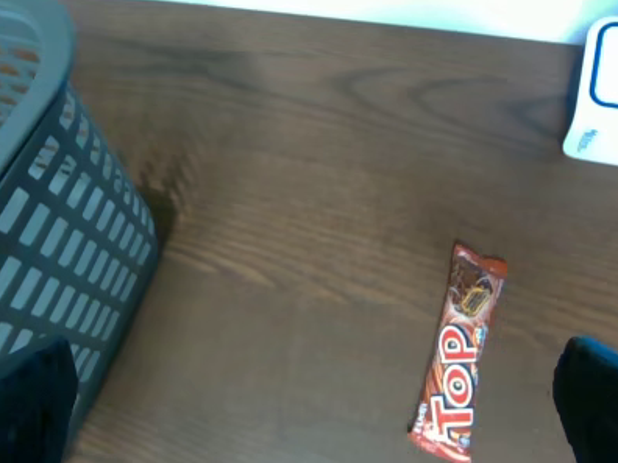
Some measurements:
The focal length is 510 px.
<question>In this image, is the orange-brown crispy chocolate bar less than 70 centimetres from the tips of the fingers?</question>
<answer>Yes.</answer>
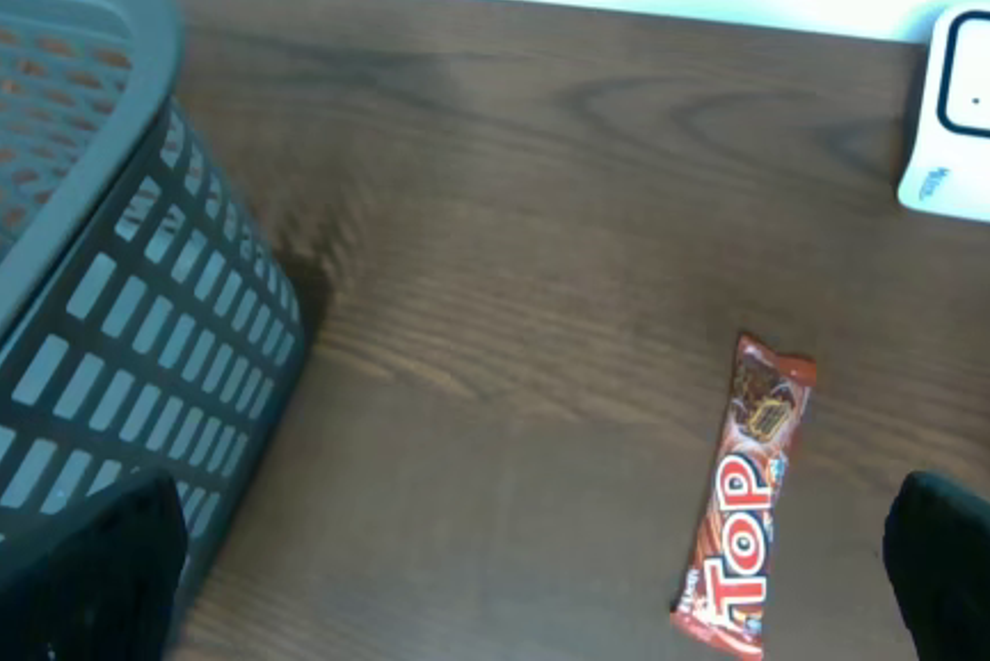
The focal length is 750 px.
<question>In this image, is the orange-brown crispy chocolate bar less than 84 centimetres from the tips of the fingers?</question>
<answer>Yes.</answer>
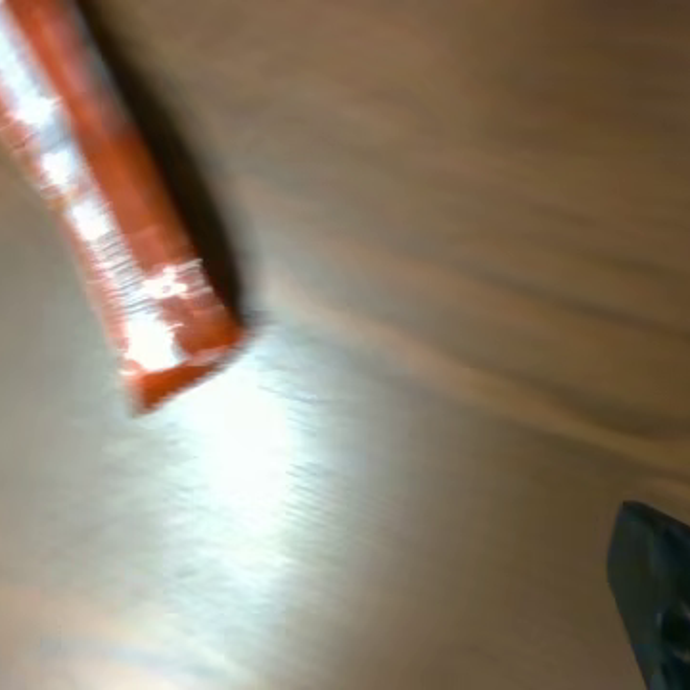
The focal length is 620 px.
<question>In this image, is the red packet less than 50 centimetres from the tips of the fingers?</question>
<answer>Yes.</answer>
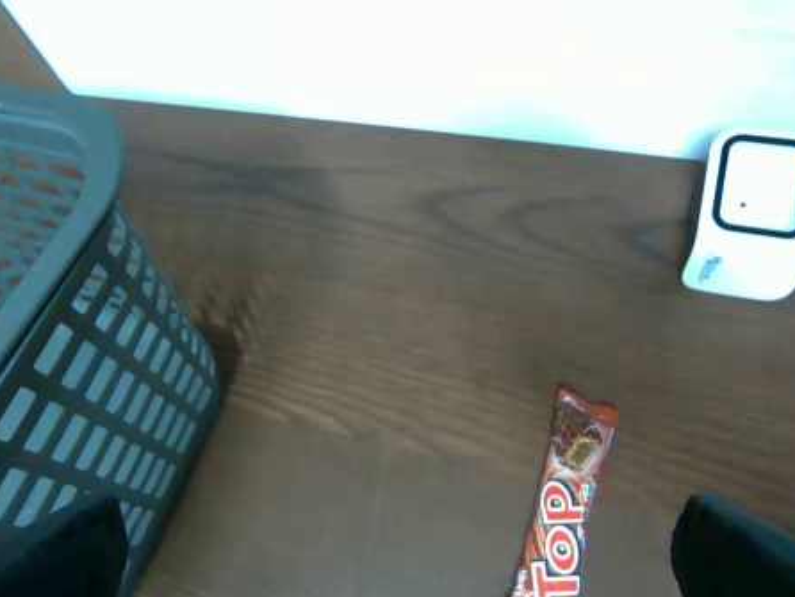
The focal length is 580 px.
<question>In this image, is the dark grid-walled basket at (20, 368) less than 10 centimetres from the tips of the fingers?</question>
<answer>No.</answer>
